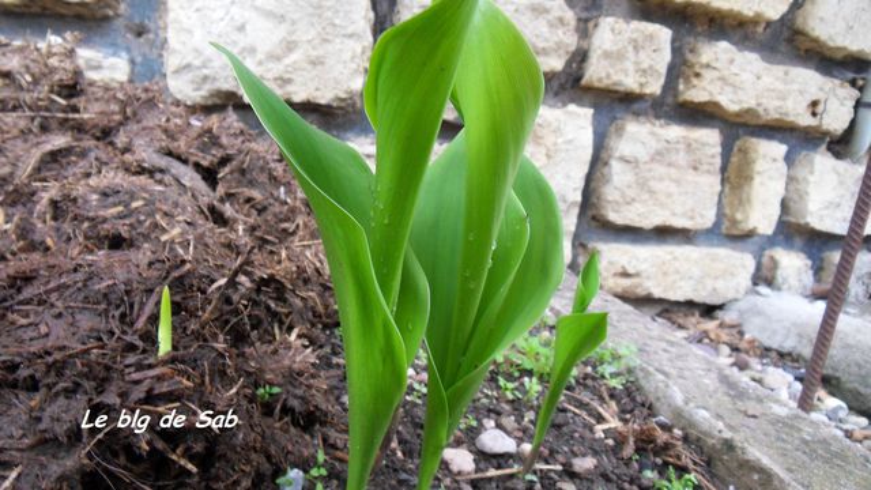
wondering how long the twig on soil at column 508, row 472 is
around 6.7cm
Give me the longest visible dimension of the limestone block at column 762, row 90.
around 21.3cm
width of the twig on soil at column 508, row 472?
around 0.4cm
What's the span of the small sprout emerging from soil at column 569, row 351 along its longest direction?
around 12.1cm
If you stretched a string from the limestone block at column 762, row 90 straight to the small sprout emerging from soil at column 569, row 351, how long would it be?
around 69.8cm
Please compare the limestone block at column 762, row 90 and the small sprout emerging from soil at column 569, row 351 and say which is nearer to the camera.
the small sprout emerging from soil
